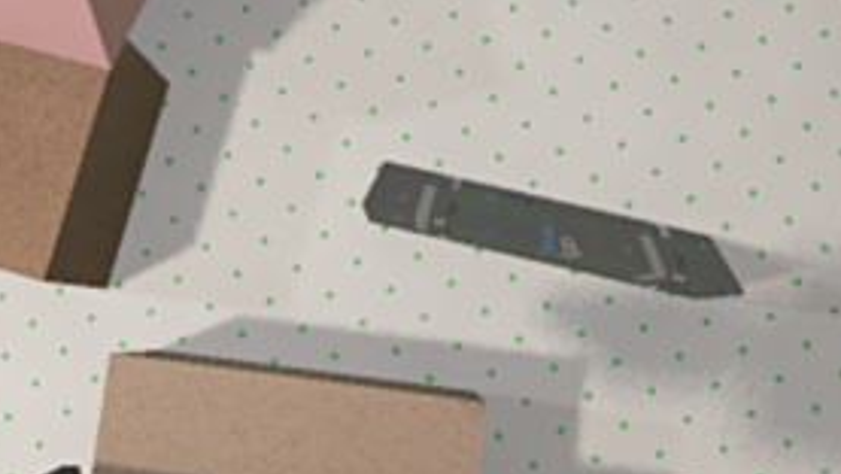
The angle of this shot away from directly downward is 6 degrees.
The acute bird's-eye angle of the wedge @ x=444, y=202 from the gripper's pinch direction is 12 degrees.
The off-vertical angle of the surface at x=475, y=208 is 26 degrees.
